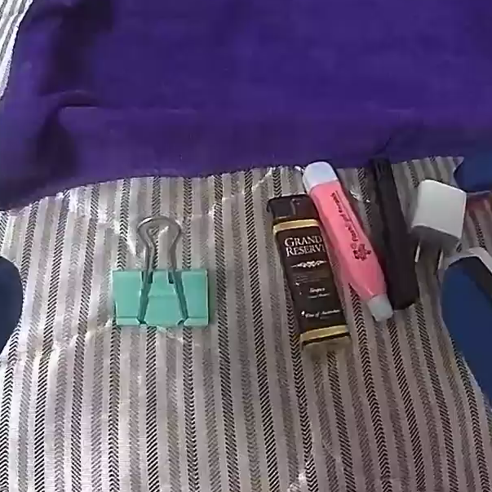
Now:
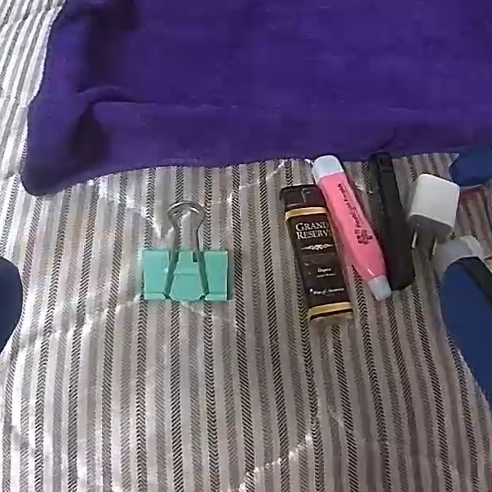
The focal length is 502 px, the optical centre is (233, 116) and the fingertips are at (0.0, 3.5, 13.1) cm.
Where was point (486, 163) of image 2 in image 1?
out of view
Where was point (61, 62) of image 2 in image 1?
[27, 65]
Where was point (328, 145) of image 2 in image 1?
[319, 151]
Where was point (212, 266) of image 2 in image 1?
[191, 287]
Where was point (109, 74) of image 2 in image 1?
[80, 78]
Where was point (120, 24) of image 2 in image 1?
[94, 25]
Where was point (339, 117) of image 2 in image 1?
[330, 119]
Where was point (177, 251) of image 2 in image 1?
[152, 271]
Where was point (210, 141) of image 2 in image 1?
[188, 147]
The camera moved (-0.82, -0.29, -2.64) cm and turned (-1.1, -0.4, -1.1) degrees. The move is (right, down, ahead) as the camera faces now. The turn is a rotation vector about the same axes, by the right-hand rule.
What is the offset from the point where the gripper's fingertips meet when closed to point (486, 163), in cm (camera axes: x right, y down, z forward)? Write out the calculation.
Same point in image 1: out of view, so can't triangulate
Depth by eye ≈ 26.2 cm
Right of the camera ≈ 14.6 cm
Down from the camera ≈ 2.7 cm
From the fingertips = (right, down, depth) − fingertips = (14.6, 2.7, 26.2) − (0.0, 3.5, 13.1) = (14.6, -0.8, 13.1) cm
Is that point where the fingertips would close? no
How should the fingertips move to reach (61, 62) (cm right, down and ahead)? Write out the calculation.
Same point in image 1: (27, 65)
Lens distortion: too large to triangulate
Depth by eye ≈ 27.7 cm
Right of the camera ≈ -9.9 cm
Down from the camera ≈ -3.1 cm
From the fingertips = (right, down, depth) − fingertips = (-9.9, -3.1, 27.7) − (0.0, 3.5, 13.1) = (-9.9, -6.6, 14.6) cm
Is that point where the fingertips would close? no
